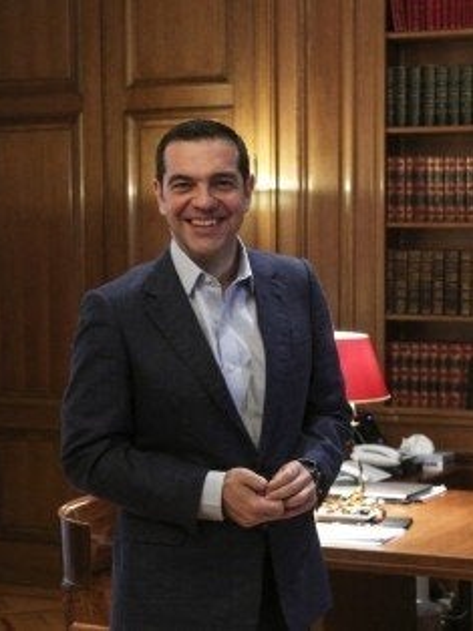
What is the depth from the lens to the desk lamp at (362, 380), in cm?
397.5
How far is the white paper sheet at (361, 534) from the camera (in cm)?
310.7
